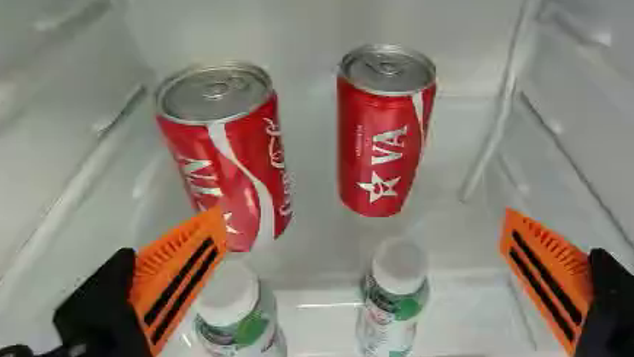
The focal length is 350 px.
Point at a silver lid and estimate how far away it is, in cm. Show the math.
Location: (378, 69)
Opposite edges: (338, 70), (435, 70)
Span in pixels = 435 - 338 = 97 px
Actual span ≈ 5.6 cm
Distance = focal length · actual span / span in pixels = 350 · 5.6 / 97 = 20.2 cm
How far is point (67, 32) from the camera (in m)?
0.248
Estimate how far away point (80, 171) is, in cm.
26.1
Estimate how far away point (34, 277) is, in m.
0.224
